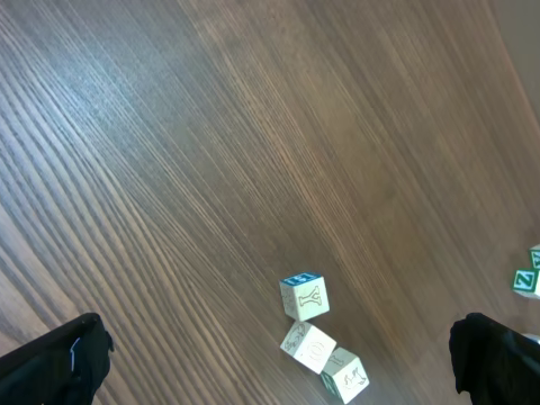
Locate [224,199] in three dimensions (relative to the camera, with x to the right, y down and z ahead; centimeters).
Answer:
(-3.7, -0.2, 30.6)

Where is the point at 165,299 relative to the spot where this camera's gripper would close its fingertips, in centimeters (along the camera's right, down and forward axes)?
(-8.3, 4.1, 18.9)

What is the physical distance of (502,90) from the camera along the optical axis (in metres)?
0.462

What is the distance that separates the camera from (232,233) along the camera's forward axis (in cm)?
30.7

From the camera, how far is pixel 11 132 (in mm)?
250

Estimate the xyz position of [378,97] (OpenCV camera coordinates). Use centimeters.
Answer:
(11.4, -11.0, 37.8)

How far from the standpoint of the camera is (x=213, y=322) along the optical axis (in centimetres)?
29.7

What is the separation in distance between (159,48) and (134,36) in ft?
0.064

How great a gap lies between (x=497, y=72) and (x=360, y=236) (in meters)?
0.307

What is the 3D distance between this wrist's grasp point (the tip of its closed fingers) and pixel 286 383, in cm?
25.8

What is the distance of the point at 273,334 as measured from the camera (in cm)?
31.8

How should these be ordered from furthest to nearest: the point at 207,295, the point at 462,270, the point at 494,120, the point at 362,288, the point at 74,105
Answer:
the point at 494,120 → the point at 462,270 → the point at 362,288 → the point at 207,295 → the point at 74,105

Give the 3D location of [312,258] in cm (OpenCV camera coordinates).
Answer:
(3.9, 5.1, 33.6)

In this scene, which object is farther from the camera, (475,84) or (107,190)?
(475,84)

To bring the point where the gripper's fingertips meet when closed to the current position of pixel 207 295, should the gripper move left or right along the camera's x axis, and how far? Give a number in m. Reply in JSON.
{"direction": "left", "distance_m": 0.053}

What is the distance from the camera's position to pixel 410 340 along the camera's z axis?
1.243 ft

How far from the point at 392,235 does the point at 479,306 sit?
0.532 ft

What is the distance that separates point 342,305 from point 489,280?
0.219 metres

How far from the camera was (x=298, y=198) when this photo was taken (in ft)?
1.095

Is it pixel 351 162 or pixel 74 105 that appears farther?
pixel 351 162

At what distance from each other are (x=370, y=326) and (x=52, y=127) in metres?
0.324

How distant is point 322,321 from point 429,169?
20.7 centimetres

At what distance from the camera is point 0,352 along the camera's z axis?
242mm

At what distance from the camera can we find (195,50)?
0.302m

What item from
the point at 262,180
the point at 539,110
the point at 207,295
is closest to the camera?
the point at 207,295

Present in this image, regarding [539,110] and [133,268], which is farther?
[539,110]

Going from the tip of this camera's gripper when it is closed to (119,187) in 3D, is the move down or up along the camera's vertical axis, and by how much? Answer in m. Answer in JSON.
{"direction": "up", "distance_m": 0.045}
